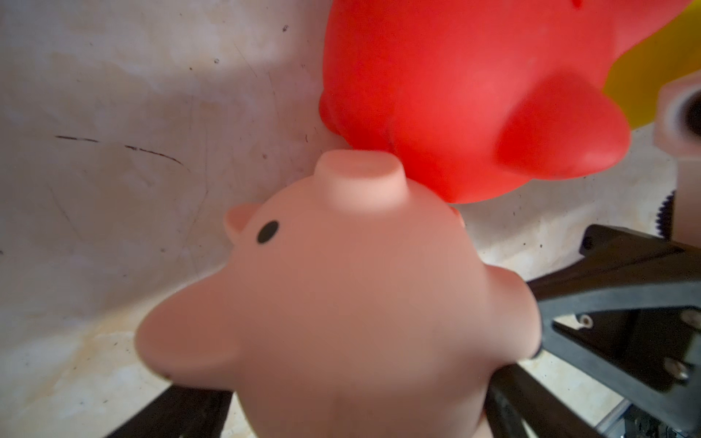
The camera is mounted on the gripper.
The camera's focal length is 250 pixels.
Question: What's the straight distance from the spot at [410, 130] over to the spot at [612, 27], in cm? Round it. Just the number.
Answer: 6

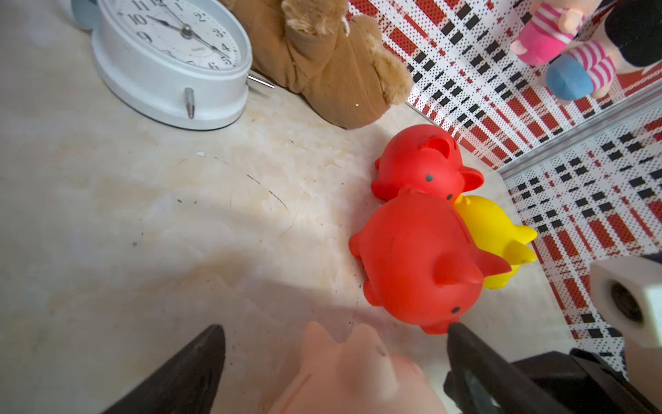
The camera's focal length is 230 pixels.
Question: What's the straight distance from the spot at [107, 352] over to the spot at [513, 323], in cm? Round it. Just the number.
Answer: 51

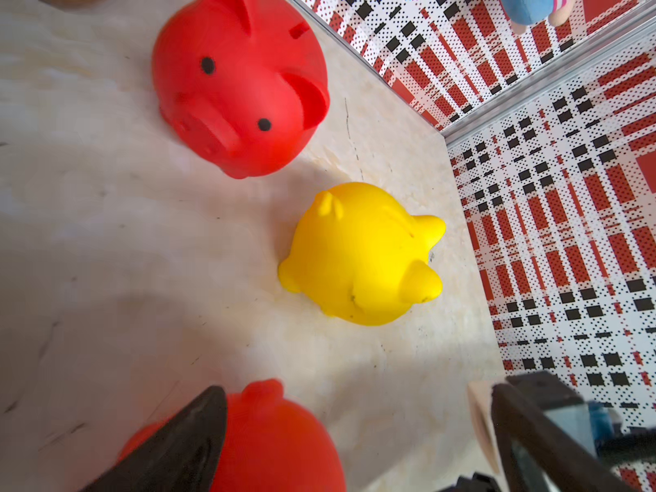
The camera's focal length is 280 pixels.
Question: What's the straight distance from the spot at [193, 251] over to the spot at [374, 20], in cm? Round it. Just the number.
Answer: 49

